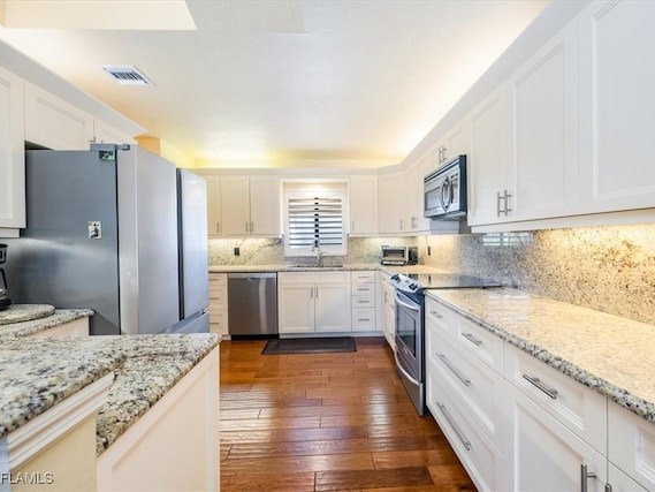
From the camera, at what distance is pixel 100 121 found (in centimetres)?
230

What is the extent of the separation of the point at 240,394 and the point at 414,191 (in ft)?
9.00

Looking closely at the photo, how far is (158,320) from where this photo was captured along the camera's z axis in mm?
1877

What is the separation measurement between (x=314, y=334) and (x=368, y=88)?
2.97 meters

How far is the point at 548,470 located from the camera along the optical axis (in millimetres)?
942

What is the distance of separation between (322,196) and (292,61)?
2.44 metres

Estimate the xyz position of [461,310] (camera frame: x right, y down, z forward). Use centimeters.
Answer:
(71, 34, 152)

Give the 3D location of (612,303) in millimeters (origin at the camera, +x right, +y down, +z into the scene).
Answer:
(1332, 268, 1307)

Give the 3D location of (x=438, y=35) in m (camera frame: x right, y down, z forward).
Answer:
(0.69, -1.30, 1.79)

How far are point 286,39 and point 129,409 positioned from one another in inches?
81.0

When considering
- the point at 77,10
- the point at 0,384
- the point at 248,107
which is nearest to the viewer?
the point at 0,384

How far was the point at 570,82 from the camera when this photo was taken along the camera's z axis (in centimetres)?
117

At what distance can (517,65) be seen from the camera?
1493 millimetres

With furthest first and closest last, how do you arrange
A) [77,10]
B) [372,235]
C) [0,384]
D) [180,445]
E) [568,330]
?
[372,235] > [77,10] > [568,330] > [180,445] > [0,384]

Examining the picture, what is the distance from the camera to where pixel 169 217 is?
2004mm

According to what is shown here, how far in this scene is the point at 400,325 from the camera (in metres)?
2.62

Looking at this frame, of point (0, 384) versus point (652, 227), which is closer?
point (0, 384)

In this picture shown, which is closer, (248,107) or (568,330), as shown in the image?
(568,330)

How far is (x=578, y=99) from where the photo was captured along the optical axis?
1127mm

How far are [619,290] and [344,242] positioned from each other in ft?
11.1

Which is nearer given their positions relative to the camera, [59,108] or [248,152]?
[59,108]

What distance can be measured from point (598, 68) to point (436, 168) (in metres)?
1.64

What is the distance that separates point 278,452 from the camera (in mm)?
1839
